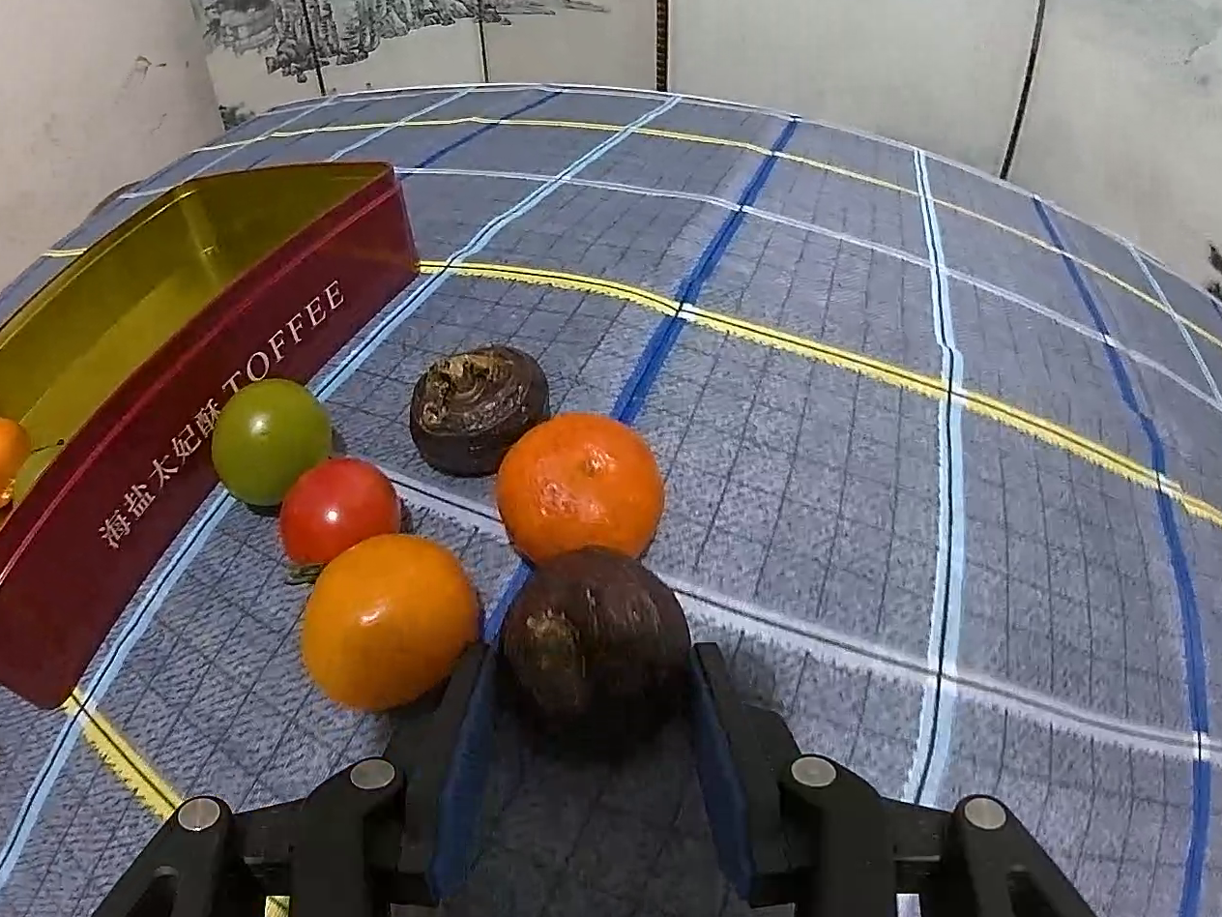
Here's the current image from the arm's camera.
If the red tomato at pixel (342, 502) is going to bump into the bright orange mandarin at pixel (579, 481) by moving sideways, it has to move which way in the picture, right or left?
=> right
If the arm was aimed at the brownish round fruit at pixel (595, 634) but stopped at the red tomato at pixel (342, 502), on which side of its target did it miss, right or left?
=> left
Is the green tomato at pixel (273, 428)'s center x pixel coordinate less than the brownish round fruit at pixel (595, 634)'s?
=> yes
